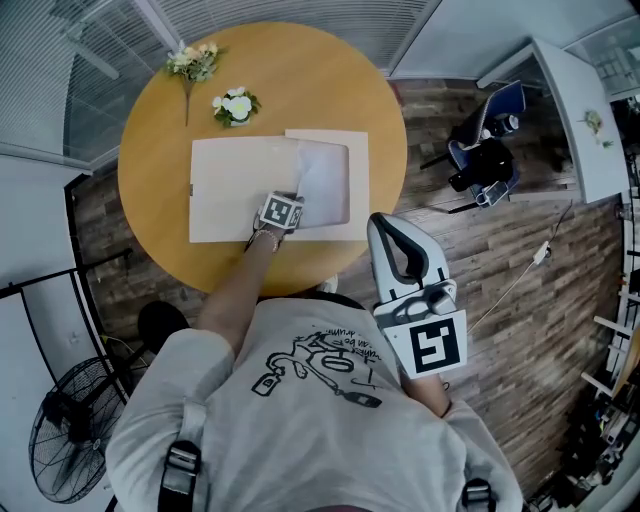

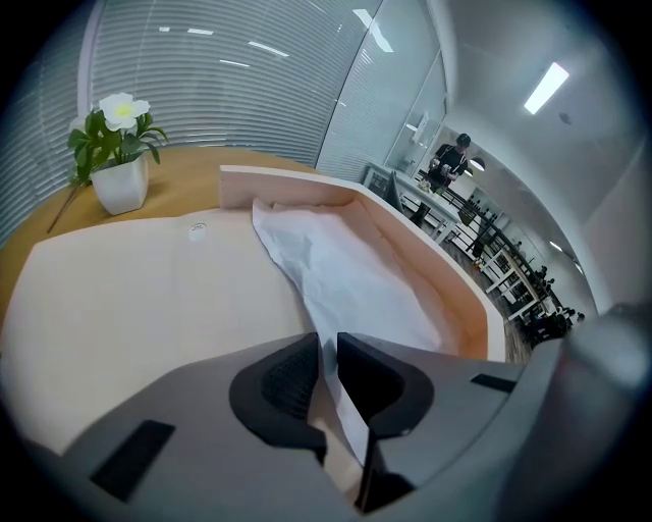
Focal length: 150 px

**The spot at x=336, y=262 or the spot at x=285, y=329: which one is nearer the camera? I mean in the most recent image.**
The spot at x=285, y=329.

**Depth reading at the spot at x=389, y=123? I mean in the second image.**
Its depth is about 114.2 cm.

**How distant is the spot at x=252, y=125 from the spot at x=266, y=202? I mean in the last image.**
It's about 66.2 cm.

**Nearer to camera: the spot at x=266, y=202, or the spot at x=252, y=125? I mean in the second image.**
It's the spot at x=266, y=202.

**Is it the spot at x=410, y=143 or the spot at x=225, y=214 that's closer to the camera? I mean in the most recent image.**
The spot at x=225, y=214 is closest.

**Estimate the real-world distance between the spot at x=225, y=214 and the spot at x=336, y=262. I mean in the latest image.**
approx 15.3 cm

